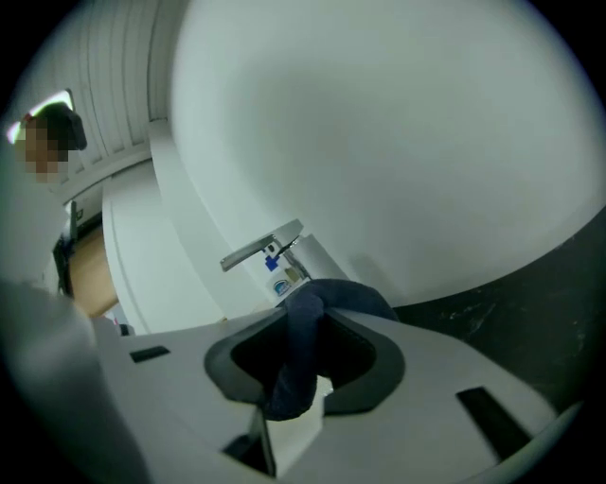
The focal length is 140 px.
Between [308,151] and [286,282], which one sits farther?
[286,282]

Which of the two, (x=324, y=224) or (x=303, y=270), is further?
(x=324, y=224)

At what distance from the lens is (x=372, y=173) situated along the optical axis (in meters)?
0.13

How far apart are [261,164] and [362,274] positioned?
25.8 cm

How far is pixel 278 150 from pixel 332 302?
21.9 centimetres

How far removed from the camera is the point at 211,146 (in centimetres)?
35.5

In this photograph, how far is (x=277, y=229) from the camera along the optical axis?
0.501ft

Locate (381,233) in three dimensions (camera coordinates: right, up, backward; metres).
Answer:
(0.093, 0.005, -0.159)

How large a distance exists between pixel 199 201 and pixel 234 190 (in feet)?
1.77

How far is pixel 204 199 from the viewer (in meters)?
0.66

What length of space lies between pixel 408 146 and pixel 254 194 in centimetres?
29.1

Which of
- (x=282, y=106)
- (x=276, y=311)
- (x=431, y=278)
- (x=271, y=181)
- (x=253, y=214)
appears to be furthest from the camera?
(x=253, y=214)

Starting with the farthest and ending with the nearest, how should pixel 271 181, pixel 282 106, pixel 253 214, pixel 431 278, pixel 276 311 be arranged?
1. pixel 253 214
2. pixel 271 181
3. pixel 282 106
4. pixel 431 278
5. pixel 276 311

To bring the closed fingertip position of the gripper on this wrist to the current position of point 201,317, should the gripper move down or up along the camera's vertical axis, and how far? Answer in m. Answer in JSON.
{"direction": "down", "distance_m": 0.438}

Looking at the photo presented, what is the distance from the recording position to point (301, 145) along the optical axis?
0.17 m

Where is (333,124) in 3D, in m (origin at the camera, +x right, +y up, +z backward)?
(0.034, 0.127, -0.132)

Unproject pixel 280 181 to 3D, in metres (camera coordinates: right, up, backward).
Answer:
(-0.038, 0.096, -0.230)

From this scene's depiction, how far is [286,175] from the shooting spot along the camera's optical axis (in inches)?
8.49

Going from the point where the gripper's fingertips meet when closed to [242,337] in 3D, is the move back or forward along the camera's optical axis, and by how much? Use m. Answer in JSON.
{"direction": "back", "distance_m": 0.046}

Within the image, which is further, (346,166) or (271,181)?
(271,181)

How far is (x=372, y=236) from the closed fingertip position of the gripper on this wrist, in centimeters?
12.5

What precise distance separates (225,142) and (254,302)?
622 millimetres

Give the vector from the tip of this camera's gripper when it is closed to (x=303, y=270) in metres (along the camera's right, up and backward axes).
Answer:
(0.007, 0.019, -0.038)

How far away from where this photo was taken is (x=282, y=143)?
0.622ft

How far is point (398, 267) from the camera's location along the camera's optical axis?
0.528 ft

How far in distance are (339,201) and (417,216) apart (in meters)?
0.09

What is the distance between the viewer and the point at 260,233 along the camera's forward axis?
14.55 inches
